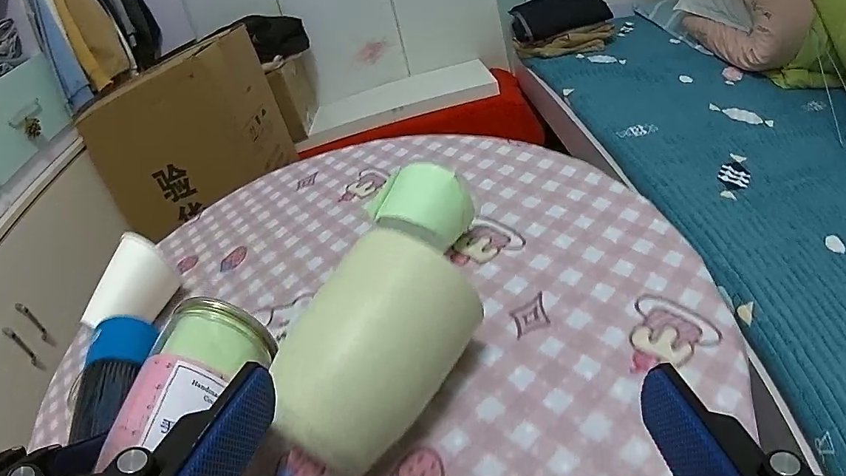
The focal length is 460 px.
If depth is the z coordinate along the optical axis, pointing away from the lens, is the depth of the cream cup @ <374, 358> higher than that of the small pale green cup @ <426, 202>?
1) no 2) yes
1

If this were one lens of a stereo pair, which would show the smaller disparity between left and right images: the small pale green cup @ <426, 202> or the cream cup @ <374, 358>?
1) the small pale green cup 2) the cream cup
1

